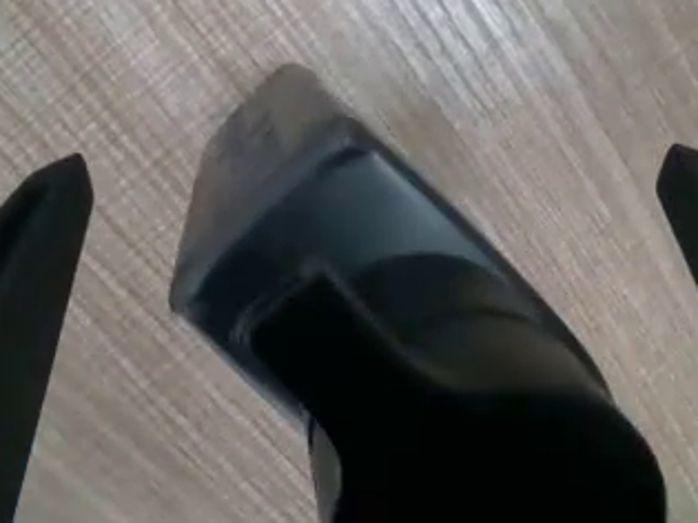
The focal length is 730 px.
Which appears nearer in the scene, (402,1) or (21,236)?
(21,236)

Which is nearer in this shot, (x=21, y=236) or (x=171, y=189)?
(x=21, y=236)

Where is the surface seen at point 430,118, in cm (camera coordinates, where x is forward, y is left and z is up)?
(18.1, -2.1, 3.6)

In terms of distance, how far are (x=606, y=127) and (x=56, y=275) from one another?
142 mm

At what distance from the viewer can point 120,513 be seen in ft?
0.667

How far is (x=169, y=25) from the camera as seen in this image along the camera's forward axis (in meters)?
0.166

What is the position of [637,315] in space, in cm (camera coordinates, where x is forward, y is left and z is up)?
(20.5, -8.0, -1.5)

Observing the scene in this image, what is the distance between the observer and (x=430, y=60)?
17.6cm

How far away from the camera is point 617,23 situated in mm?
180

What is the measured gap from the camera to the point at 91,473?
199mm

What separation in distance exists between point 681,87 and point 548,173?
40 millimetres

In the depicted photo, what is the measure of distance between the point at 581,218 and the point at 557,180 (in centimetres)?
1.3

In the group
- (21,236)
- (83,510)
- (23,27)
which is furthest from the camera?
(83,510)

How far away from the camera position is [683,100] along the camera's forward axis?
0.189 metres

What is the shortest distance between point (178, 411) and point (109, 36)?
9.8cm

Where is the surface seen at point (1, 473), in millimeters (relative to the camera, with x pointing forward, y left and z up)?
(85, 41, -25)

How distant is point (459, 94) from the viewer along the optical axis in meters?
0.180

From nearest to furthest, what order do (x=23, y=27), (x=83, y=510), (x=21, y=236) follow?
(x=21, y=236) → (x=23, y=27) → (x=83, y=510)

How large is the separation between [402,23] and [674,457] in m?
0.150

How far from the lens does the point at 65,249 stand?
10.8 centimetres

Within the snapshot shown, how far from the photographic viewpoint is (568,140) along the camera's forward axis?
188 millimetres

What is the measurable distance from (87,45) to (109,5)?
0.011 metres

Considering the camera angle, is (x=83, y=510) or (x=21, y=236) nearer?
(x=21, y=236)
